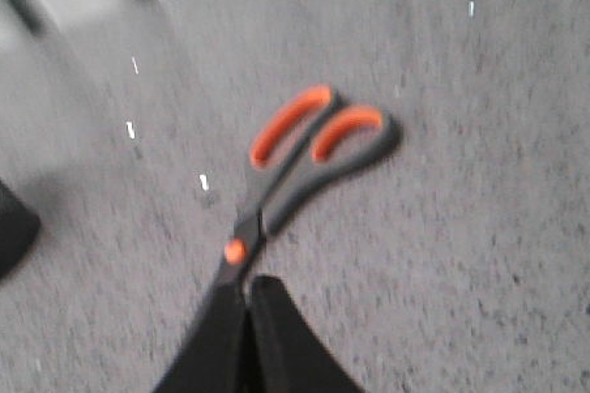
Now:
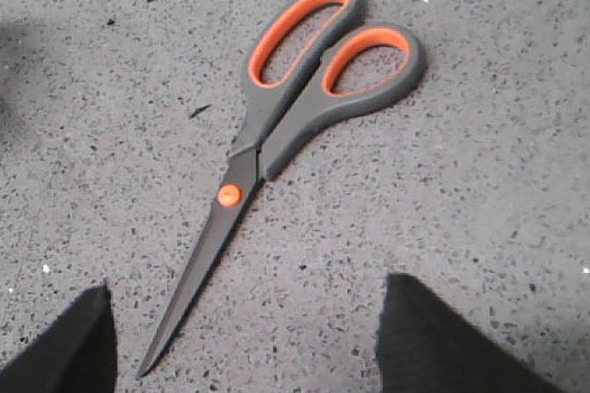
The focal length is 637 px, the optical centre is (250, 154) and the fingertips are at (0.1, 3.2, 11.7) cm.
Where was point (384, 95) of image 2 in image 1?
[363, 156]
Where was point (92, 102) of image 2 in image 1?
[119, 210]
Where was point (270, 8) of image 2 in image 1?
[269, 118]
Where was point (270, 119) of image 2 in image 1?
[268, 189]
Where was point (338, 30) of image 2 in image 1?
[323, 118]
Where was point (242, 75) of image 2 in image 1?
[245, 167]
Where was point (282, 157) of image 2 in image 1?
[280, 213]
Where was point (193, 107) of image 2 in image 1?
[205, 199]
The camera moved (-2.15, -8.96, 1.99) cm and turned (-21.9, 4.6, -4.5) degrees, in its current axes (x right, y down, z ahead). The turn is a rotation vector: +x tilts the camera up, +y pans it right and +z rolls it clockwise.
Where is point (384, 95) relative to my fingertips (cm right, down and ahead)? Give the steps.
Same point in image 1: (363, 156)
Lens distortion: small
Without the rotation = (363, 156) rotated by (21.9, -4.6, 4.5) degrees = (326, -90)
Shift in y = -90 - 95 = -185 px
Pixels from centre = -90 - 154 = -244 px
Depth = (focal length * move down - pixels from centre * move ahead) / shift = (637 * (-8.96) - (-244) * 1.99) / (-185) = (-5707.52 - (-485.56)) / (-185) = -5221.96 / (-185) = 28.2 cm
Right of the camera = (x - centre x) * depth / focal length = (384 - 250) * 28.2 / 637 = 5.9 cm
Down from the camera = (y - centre y) * depth / focal length = (95 - 154) * 28.2 / 637 = -2.6 cm
From the fingertips = (right, down, depth) - fingertips = (5.9, -2.6, 28.2) - (0.1, 3.2, 11.7) = (5.8, -5.8, 16.5) cm
Is that point where the fingertips would close? no
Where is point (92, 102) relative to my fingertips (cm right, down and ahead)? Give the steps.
Same point in image 1: (119, 210)
Lens distortion: small
Without the rotation = (119, 210) rotated by (21.9, -4.6, 4.5) degrees = (63, -54)
Shift in y = -54 - 102 = -156 px
Pixels from centre = -54 - 154 = -208 px
Depth = (focal length * move down - pixels from centre * move ahead) / shift = (637 * (-8.96) - (-208) * 1.99) / (-156) = (-5707.52 - (-413.92)) / (-156) = -5293.6 / (-156) = 33.9 cm
Right of the camera = (x - centre x) * depth / focal length = (92 - 250) * 33.9 / 637 = -8.4 cm
Down from the camera = (y - centre y) * depth / focal length = (102 - 154) * 33.9 / 637 = -2.8 cm
From the fingertips = (right, down, depth) - fingertips = (-8.4, -2.8, 33.9) - (0.1, 3.2, 11.7) = (-8.5, -6.0, 22.2) cm
Is that point where the fingertips would close? no
